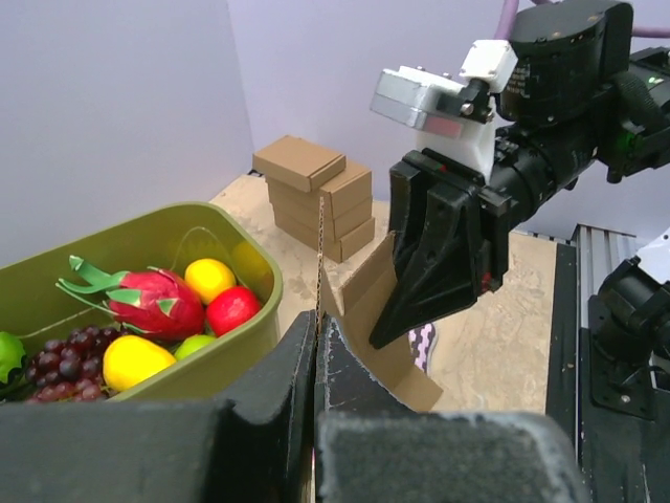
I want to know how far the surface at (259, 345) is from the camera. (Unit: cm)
45.1 centimeters.
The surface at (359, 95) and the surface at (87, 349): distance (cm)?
63.3 centimeters.
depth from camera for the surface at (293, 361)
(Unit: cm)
9.8 centimeters.
